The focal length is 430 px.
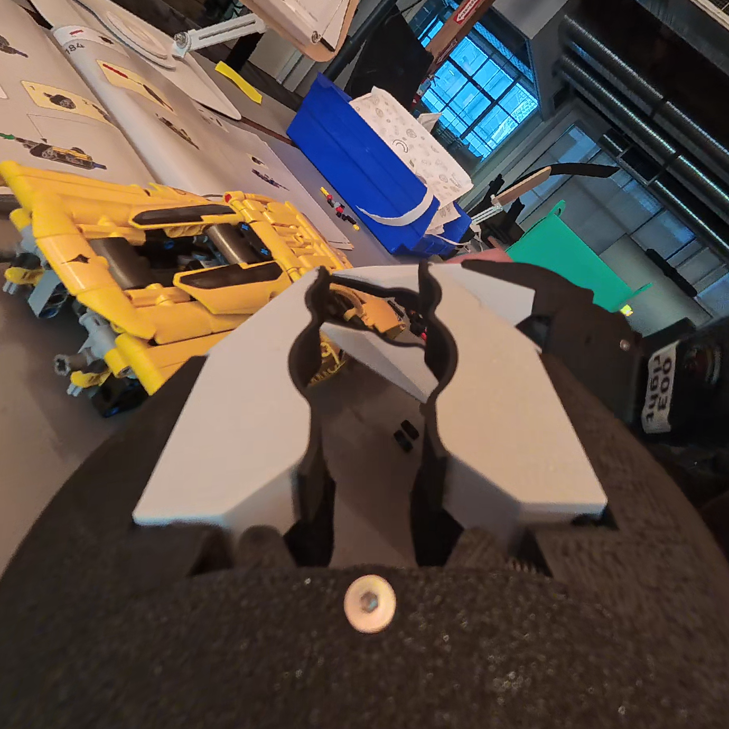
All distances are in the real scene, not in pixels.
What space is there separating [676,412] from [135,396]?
21.1cm

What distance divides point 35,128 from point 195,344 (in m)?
0.174

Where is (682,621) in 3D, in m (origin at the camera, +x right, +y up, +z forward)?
(0.039, -0.030, 0.055)

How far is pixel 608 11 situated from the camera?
421.5cm

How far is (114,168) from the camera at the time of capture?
0.234m

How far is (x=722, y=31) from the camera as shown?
2407 mm

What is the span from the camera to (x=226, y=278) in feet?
0.565

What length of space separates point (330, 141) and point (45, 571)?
0.642m

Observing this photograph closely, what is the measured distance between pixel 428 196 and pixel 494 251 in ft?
0.924

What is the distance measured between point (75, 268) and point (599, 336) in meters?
0.225

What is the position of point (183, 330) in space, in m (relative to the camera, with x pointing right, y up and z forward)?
(-0.064, 0.015, 0.153)

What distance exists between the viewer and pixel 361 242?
531 mm

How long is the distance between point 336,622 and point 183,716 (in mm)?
16

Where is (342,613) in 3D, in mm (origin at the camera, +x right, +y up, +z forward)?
(-2, -27, 54)

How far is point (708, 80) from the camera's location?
3.876 meters

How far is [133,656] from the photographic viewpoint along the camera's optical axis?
0.051 metres

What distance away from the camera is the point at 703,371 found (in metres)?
0.154

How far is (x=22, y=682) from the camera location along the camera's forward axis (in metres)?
0.054
